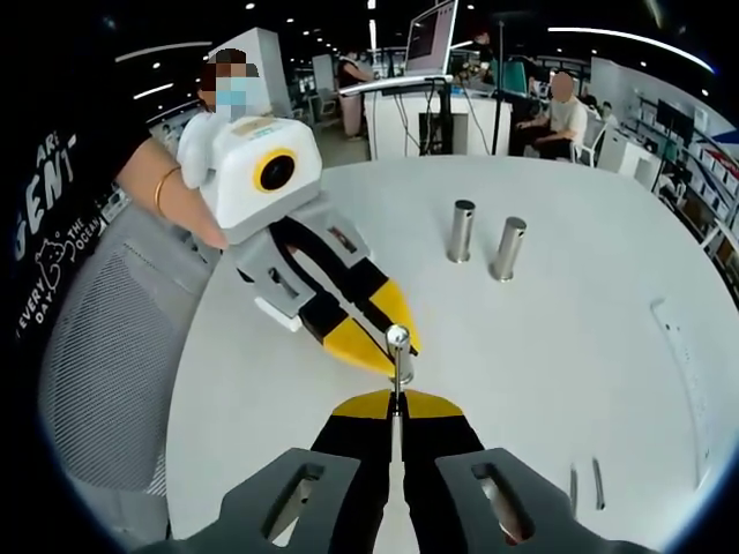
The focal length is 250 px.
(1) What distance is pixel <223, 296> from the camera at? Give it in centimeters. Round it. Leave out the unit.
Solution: 25
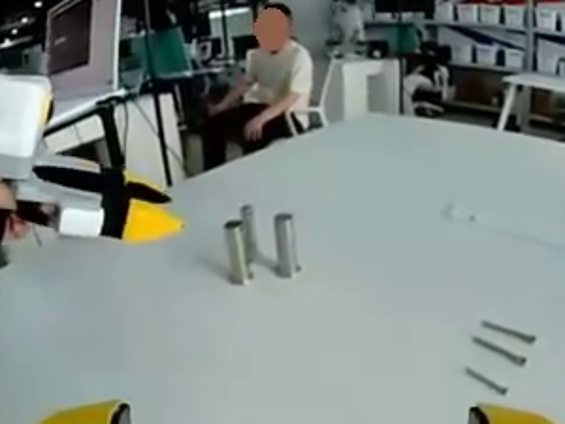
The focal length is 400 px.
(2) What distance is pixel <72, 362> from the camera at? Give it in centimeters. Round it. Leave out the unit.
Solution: 30
